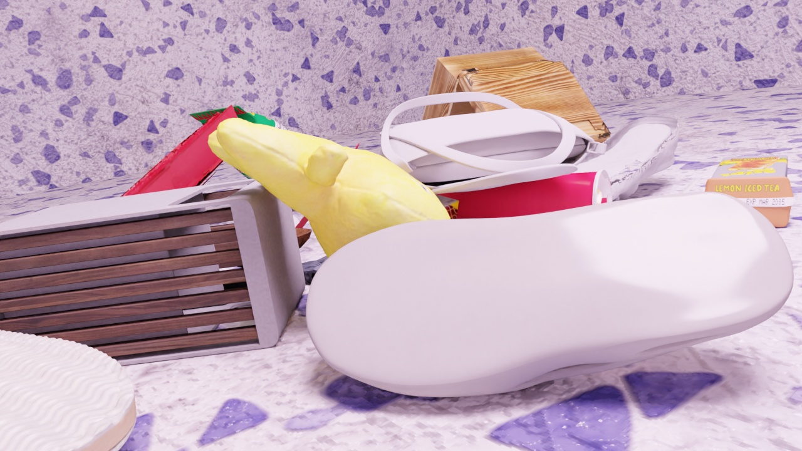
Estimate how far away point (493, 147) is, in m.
0.473
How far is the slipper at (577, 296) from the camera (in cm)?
34.7
